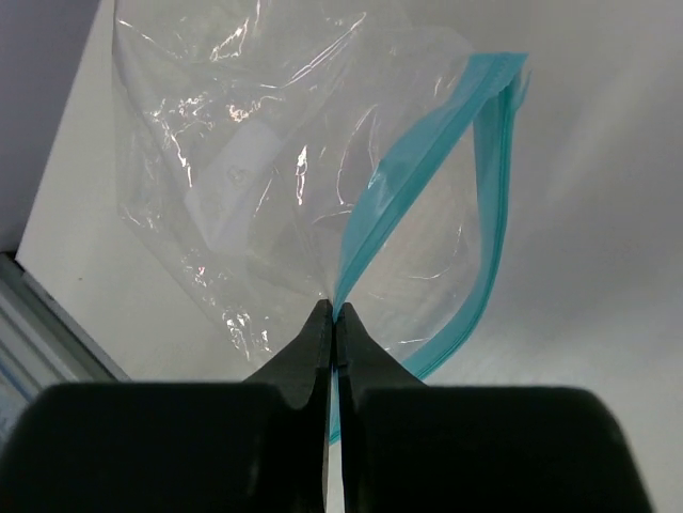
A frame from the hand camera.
1. From where this photo was taken, how far away is the surface at (224, 336)?
(A) 1045 millimetres
(B) 521 millimetres
(C) 259 millimetres
C
2. What is the direct line distance between the surface at (197, 374) and the surface at (444, 322)?
(A) 274 millimetres
(B) 102 millimetres
(C) 448 millimetres
(D) 167 millimetres
D
3. Is the surface at (68, 219) farther from the camera than the surface at (444, 322), or is it the other way around?
(A) the surface at (68, 219)
(B) the surface at (444, 322)
A
